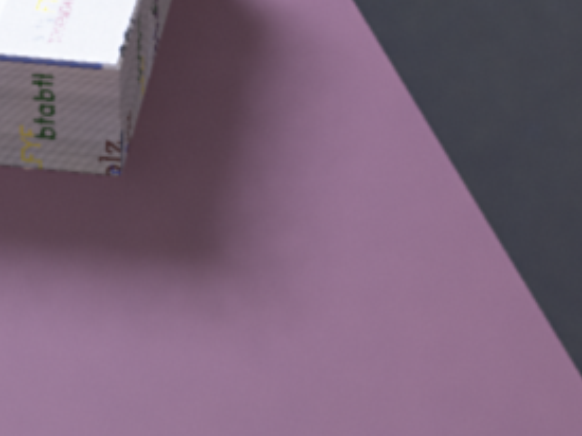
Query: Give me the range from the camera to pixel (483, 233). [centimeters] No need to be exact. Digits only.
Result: 49
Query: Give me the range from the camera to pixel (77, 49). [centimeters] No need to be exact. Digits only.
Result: 49
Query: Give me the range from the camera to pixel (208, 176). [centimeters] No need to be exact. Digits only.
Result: 50
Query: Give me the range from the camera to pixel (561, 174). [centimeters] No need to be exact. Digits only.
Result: 45
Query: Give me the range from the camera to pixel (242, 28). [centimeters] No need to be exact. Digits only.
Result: 54
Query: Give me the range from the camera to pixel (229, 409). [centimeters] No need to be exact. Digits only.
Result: 45
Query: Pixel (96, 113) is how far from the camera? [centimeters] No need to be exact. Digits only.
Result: 49
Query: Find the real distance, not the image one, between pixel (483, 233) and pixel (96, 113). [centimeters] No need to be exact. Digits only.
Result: 8
